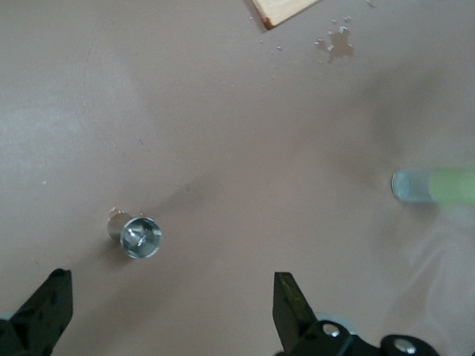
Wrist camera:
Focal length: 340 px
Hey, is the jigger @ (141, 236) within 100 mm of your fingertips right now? Nope.
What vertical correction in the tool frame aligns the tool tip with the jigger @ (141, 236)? Down: 67 mm.
